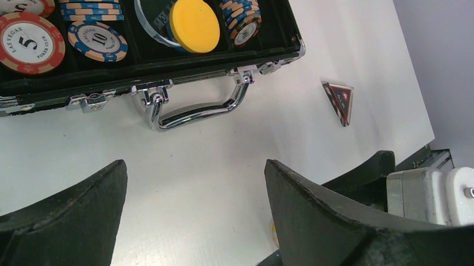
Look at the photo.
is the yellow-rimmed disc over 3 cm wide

Yes.

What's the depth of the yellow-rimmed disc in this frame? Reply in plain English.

23.7 cm.

